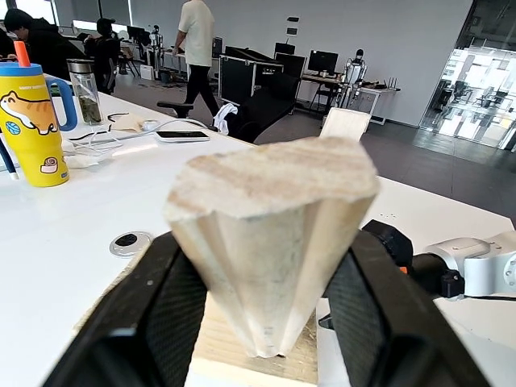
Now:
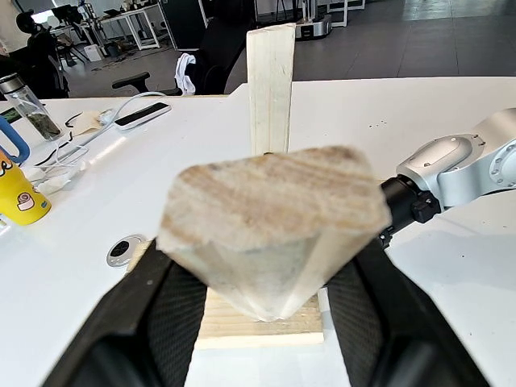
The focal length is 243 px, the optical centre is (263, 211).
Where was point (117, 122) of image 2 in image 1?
[158, 132]
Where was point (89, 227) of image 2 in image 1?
[100, 211]
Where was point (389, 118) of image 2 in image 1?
[399, 214]
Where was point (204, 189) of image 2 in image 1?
moved
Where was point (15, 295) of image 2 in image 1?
[0, 248]
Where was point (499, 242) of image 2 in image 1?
[484, 353]
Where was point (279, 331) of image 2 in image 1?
[272, 373]
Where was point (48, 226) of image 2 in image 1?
[59, 196]
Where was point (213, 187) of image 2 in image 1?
moved
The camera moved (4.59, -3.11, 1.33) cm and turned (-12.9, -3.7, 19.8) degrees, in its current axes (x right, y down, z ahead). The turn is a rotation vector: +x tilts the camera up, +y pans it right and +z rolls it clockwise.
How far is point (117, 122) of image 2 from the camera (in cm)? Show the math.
In image 1: (158, 132)
Lens distortion: small
With the camera's turn undone = (158, 132) rotated by (12.9, 3.7, -19.8) degrees = (137, 112)
Disparity in x = 137 - 117 = 20 px
Pixels from centre = 137 - 263 = -126 px
Depth = (focal length · move right - pixels from centre · move ahead) / disparity = (243 · 4.59 - (-126) · 1.33) / 20 = (1115.37 - (-167.58)) / 20 = 1282.95 / 20 = 64.1 cm
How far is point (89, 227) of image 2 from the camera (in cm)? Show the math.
In image 1: (100, 211)
Lens distortion: small
With the camera's turn undone = (100, 211) rotated by (12.9, 3.7, -19.8) degrees = (122, 209)
Disparity in x = 122 - 89 = 33 px
Pixels from centre = 122 - 263 = -141 px
Depth = (focal length · move right - pixels from centre · move ahead) / disparity = (243 · 4.59 - (-141) · 1.33) / 33 = (1115.37 - (-187.53)) / 33 = 1302.9 / 33 = 39.5 cm
